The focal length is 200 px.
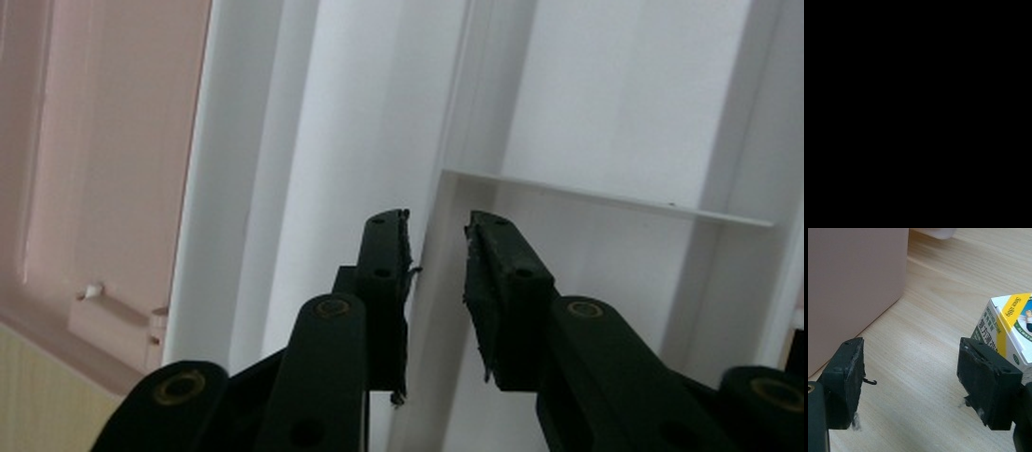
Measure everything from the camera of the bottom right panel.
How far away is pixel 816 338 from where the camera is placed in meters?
0.132

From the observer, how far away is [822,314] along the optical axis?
125 millimetres

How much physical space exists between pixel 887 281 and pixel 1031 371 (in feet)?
0.400

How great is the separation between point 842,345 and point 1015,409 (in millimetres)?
74

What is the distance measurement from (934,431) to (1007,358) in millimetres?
67

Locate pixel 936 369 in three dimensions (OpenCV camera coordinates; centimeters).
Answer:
(1.2, 2.4, 16.6)

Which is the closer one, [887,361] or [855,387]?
[855,387]

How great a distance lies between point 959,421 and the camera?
0.474 feet

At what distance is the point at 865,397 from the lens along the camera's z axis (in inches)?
5.74

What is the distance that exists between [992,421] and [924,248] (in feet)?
0.790

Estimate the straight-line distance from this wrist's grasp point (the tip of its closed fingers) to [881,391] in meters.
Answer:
0.053

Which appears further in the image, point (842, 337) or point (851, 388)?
point (842, 337)

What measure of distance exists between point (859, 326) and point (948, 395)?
92 mm

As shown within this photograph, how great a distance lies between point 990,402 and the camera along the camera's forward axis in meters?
0.078

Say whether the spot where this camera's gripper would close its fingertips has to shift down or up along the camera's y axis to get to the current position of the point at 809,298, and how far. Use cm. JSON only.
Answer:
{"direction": "up", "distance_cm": 3.3}

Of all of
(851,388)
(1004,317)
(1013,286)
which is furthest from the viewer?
(1013,286)

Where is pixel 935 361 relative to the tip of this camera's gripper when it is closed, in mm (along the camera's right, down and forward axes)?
(18, 10, 57)

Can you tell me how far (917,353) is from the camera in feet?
0.567

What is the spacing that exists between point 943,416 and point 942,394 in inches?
0.61

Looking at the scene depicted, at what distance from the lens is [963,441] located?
5.40 inches

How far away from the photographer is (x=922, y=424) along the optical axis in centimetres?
14.0

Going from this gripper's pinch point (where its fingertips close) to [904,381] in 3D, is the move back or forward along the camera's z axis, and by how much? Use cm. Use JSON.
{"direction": "forward", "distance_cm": 4.4}

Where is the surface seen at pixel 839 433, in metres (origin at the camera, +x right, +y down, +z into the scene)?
(-0.054, 0.063, 0.129)

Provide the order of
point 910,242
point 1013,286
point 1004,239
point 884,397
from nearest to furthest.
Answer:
point 884,397 < point 1013,286 < point 910,242 < point 1004,239

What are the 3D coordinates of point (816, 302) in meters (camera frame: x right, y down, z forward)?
(-0.063, -0.023, 0.115)

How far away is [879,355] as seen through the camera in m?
0.168

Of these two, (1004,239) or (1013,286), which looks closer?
(1013,286)
